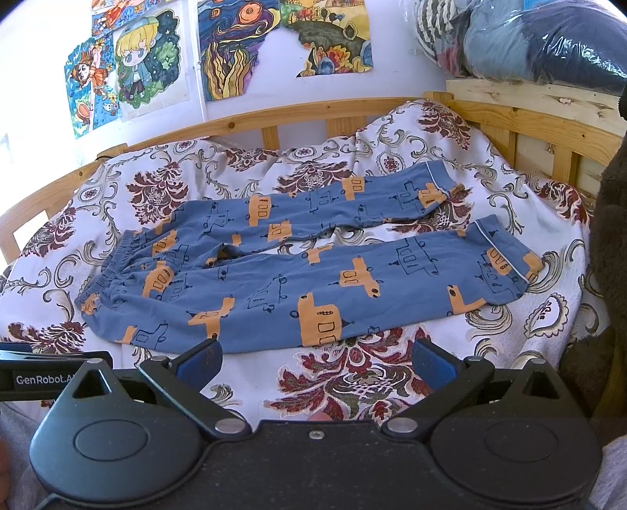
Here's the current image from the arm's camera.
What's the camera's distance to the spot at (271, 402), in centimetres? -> 23.1 centimetres from the camera.
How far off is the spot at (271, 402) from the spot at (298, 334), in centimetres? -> Looks like 7.6 centimetres.
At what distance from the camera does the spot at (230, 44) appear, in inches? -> I'd say 26.2 inches.
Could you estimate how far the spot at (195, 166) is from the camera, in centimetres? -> Its depth is about 63.5 centimetres.
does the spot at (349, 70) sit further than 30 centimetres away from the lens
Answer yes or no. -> yes
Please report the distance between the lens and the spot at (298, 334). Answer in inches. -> Estimated at 11.2 inches.
